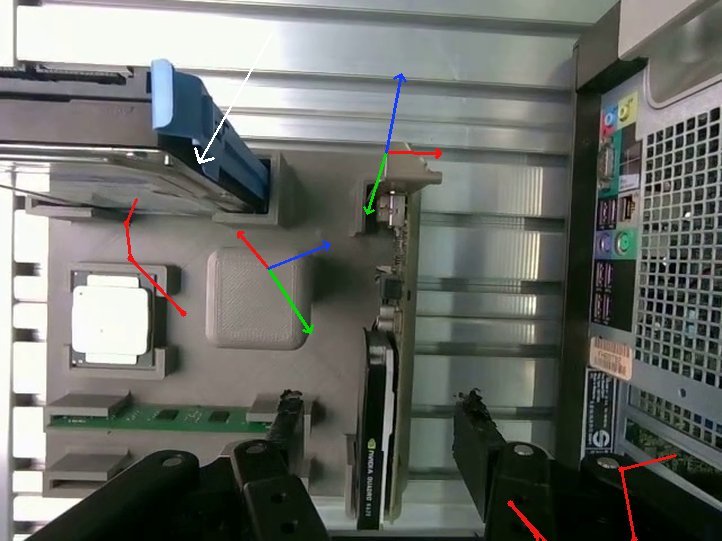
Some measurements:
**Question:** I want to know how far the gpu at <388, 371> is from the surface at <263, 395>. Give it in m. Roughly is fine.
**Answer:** 0.11 m

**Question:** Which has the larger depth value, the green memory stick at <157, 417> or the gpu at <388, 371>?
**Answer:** the green memory stick

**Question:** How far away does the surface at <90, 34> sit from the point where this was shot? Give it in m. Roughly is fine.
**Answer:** 0.26 m

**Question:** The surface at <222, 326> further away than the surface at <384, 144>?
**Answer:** no

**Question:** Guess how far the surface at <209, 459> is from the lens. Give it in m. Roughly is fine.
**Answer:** 0.26 m

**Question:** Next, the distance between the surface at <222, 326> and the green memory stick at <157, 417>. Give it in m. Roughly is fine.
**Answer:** 0.16 m

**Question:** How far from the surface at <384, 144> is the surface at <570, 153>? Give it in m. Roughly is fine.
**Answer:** 0.11 m

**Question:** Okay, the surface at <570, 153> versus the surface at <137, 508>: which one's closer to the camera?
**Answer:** the surface at <137, 508>

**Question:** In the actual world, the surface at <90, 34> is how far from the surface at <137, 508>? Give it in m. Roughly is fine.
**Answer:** 0.29 m

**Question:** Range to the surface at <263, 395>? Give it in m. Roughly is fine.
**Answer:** 0.27 m

